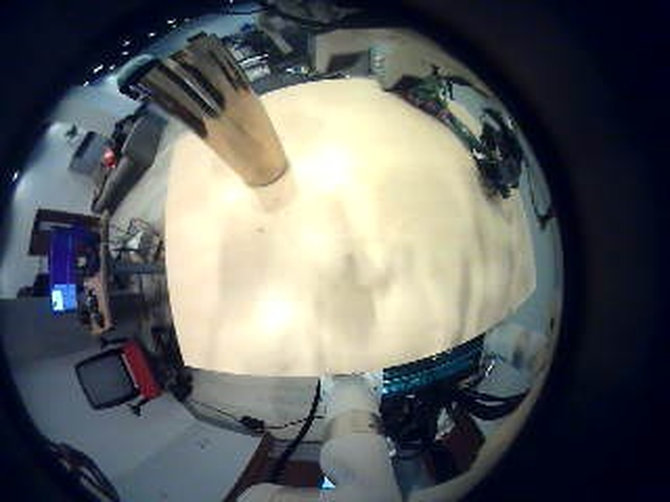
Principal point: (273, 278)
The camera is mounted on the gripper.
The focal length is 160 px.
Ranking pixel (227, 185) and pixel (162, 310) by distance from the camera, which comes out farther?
Out of pixel (227, 185) and pixel (162, 310), the one further from the camera is pixel (162, 310).
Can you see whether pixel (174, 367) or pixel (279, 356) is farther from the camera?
Of pixel (174, 367) and pixel (279, 356), the one farther from the camera is pixel (174, 367).
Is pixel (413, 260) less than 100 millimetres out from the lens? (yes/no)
No
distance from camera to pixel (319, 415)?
The camera is separated from pixel (319, 415) by 873 millimetres.
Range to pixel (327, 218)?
Pixel (327, 218) appears at a camera distance of 258 millimetres.
